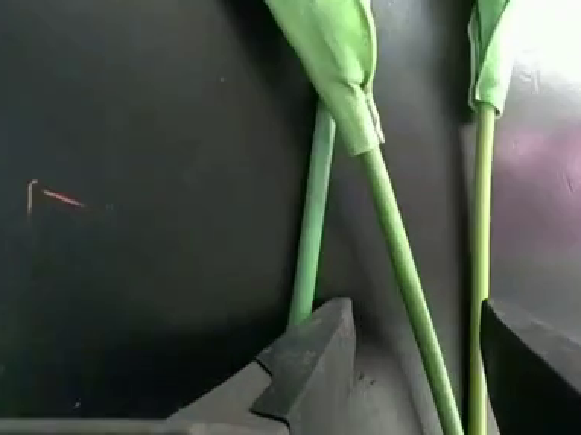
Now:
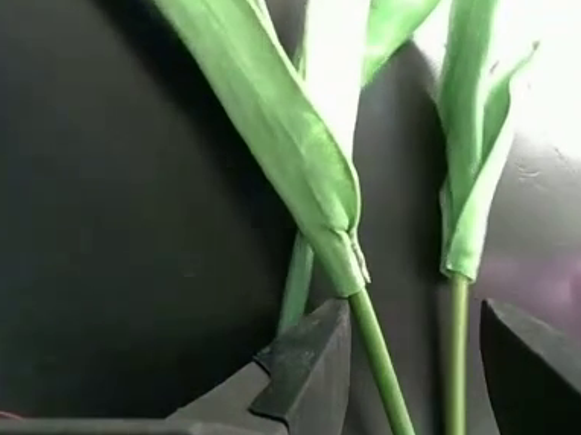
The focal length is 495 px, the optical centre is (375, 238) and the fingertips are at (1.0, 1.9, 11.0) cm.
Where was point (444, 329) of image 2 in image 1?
[470, 166]
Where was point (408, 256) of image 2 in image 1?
[434, 95]
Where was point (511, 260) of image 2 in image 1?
[536, 134]
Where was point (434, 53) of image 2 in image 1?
out of view
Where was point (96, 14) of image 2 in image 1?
out of view
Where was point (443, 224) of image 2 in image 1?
[471, 55]
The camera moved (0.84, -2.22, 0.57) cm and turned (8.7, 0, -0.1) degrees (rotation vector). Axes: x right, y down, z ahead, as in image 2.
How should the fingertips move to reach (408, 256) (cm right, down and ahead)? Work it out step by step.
In image 1: (434, 95)
Lens distortion: small
Without the rotation = (434, 95) rotated by (-8.7, 0, 0.1) degrees = (432, 174)
Parallax in y = 174 - 256 = -82 px
Pixels from centre = 174 - 238 = -64 px
Depth = (focal length × move down - pixels from centre × move ahead) / parallax = (495 × (-2.22) - (-64) × 0.57) / (-82) = (-1098.9 - (-36.48)) / (-82) = -1062.42 / (-82) = 13.0 cm
Right of the camera = (x - centre x) × depth / focal length = (408 - 375) × 13.0 / 495 = 0.9 cm
Down from the camera = (y - centre y) × depth / focal length = (256 - 238) × 13.0 / 495 = 0.5 cm
From the fingertips = (right, down, depth) - fingertips = (0.9, 0.5, 13.0) - (1.0, 1.9, 11.0) = (-0.1, -1.4, 2.0) cm
Would the fingertips close on that exact spot? no
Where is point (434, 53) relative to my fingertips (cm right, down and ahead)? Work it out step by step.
In image 1: out of view, so can't triangulate
Estimated depth ≈ 15.0 cm
Right of the camera = (x - centre x) × depth / focal length = (434 - 375) × 15.0 / 495 = 1.8 cm
Down from the camera = (y - centre y) × depth / focal length = (53 - 238) × 15.0 / 495 = -5.6 cm
From the fingertips = (right, down, depth) - fingertips = (1.8, -5.6, 15.0) - (1.0, 1.9, 11.0) = (0.8, -7.5, 4.0) cm
Would the fingertips close on that exact spot? no
